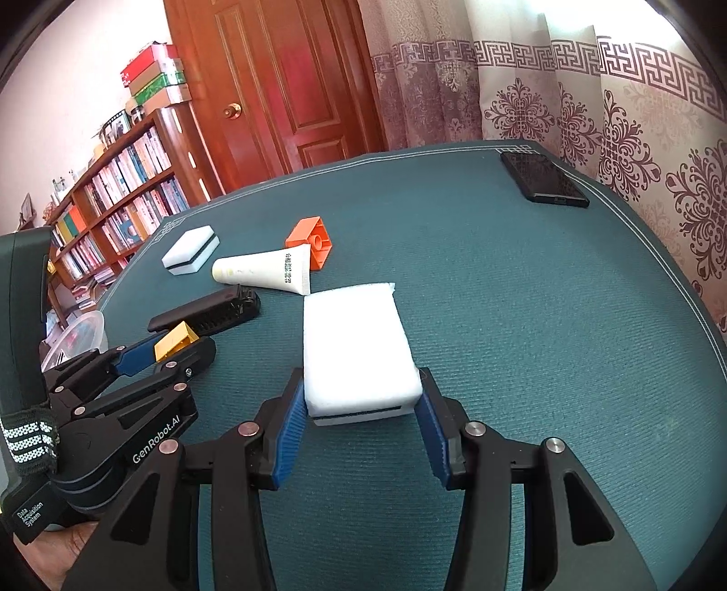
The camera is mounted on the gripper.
**Question:** Which has less clearance from the photo's bottom edge, the white sponge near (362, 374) or the cream tube?
1) the white sponge 2) the cream tube
**Answer:** 1

**Question:** A laser rangefinder at the camera fires one pulse that strikes both the cream tube and the white sponge. Does the reflection off the cream tube come back earlier?
1) no 2) yes
**Answer:** 1

**Question:** Applying a synthetic depth-of-field filter focused right near the lens, which would lose more detail, the white sponge or the cream tube?
1) the cream tube 2) the white sponge
**Answer:** 1

